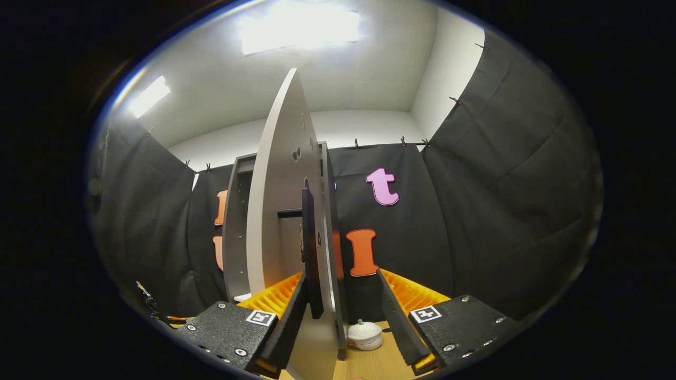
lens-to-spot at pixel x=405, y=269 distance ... 760 mm
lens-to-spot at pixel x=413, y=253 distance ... 794 mm
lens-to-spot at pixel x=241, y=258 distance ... 284 mm
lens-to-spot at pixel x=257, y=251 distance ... 110 mm
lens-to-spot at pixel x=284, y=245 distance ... 154 mm
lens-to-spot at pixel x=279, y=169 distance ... 176 mm
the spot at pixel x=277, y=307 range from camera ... 78 mm
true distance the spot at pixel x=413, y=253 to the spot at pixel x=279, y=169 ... 882 mm
